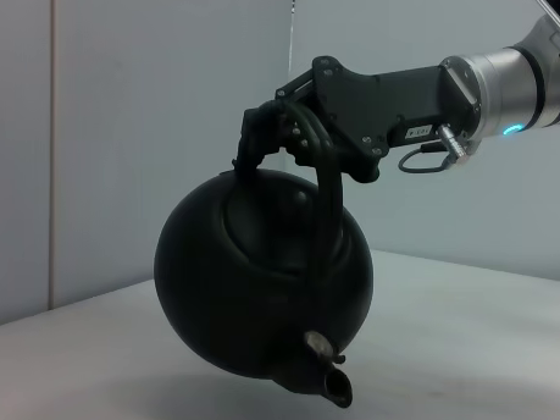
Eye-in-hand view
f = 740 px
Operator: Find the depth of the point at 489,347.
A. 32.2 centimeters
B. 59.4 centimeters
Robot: B
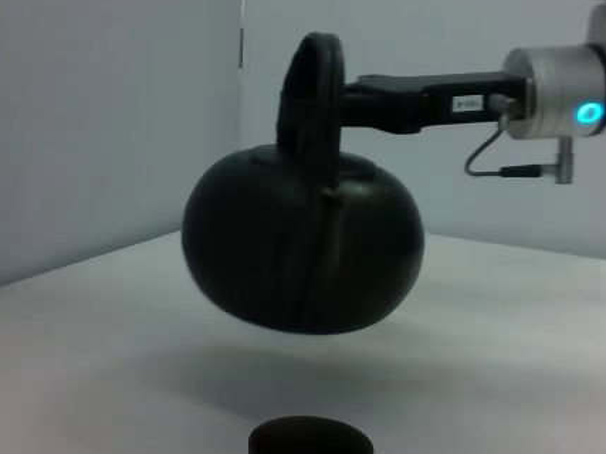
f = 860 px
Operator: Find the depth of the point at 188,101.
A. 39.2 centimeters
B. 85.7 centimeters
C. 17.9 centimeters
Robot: B
